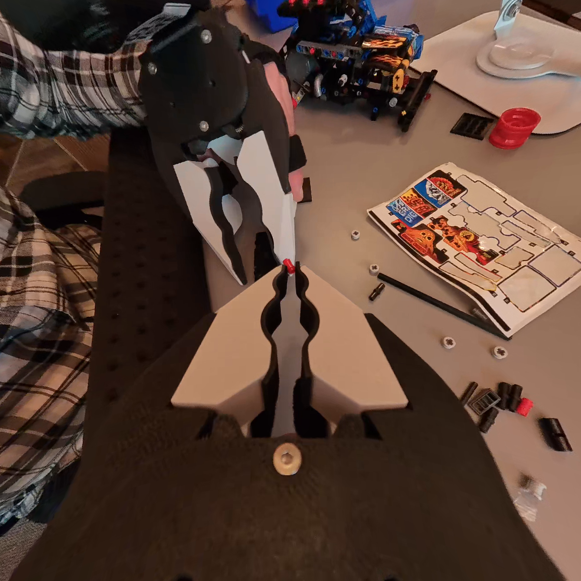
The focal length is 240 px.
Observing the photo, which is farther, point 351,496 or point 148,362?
point 148,362

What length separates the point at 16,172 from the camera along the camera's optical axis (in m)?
1.74

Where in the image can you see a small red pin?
(288, 265)

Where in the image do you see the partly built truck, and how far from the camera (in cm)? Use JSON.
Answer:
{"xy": [355, 63], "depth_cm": 25.9}

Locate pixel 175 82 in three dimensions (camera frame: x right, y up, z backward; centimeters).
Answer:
(-7.1, 12.8, -14.9)

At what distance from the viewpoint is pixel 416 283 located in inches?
7.62

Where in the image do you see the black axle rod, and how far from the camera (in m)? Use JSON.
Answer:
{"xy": [440, 305], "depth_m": 0.180}

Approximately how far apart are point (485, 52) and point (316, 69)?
0.670 feet

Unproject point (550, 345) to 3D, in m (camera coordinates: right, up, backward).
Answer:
(0.171, -0.036, -0.160)

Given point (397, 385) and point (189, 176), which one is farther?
point (189, 176)

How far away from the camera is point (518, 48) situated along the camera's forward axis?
278mm

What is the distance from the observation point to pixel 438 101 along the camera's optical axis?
28.2cm

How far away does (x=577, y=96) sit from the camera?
0.803 feet

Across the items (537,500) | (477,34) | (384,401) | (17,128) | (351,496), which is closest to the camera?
(351,496)

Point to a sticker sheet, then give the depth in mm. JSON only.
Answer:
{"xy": [471, 239], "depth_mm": 201}

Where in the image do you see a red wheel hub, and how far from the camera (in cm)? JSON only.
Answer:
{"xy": [514, 127], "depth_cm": 22.0}

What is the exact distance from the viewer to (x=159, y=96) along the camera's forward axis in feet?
0.51

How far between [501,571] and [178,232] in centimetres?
26.0

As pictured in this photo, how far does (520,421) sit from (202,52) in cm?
28.6

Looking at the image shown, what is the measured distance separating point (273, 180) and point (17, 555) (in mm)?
1430

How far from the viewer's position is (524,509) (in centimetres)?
13.0

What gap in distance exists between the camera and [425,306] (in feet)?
0.61
